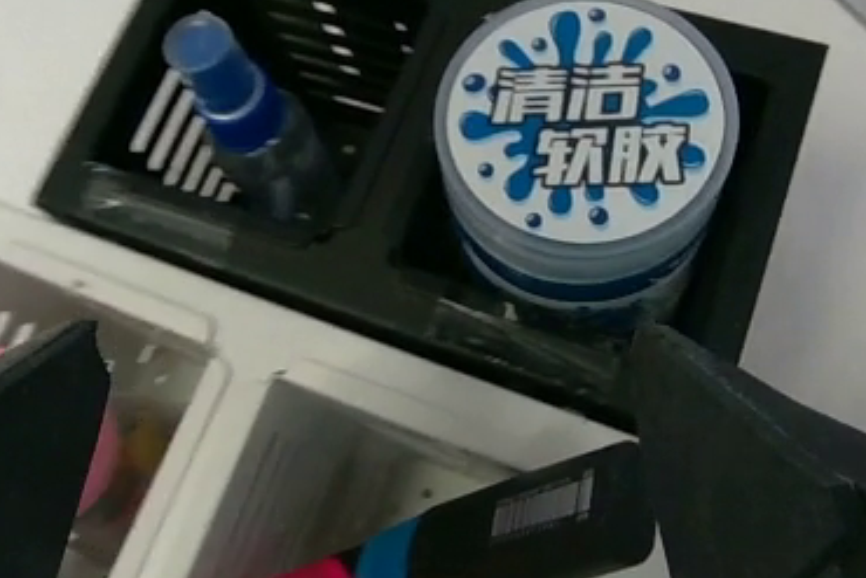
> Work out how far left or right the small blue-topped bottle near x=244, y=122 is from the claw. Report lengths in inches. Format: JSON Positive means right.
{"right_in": -1.5}
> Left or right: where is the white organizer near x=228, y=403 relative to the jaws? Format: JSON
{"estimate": "left"}
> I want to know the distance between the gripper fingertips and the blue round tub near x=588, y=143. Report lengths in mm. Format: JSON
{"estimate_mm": 73}
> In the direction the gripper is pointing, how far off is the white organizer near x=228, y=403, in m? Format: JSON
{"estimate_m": 0.028}
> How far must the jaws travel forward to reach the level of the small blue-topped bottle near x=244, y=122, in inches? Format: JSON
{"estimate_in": 4.0}
